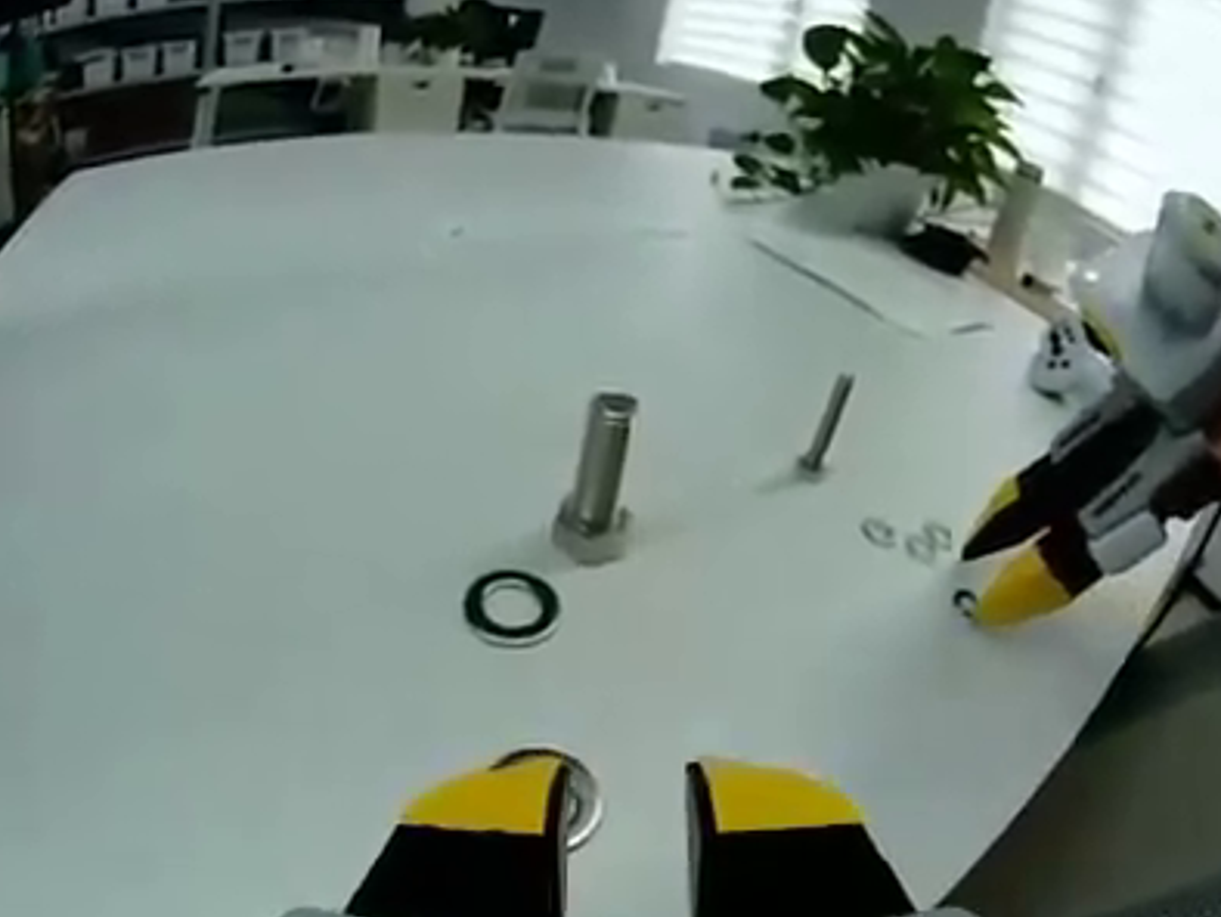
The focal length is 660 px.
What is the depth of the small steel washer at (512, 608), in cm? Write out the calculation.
Physical size ≈ 3.6 cm
Opposite edges: (463, 608), (559, 608)
Size in the image = 559 - 463 = 96 px
Depth = focal length × physical size / size in the image = 660 × 3.6 / 96 = 24.8 cm
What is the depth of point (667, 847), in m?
0.176
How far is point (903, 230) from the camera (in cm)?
96.6
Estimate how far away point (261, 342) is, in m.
0.364
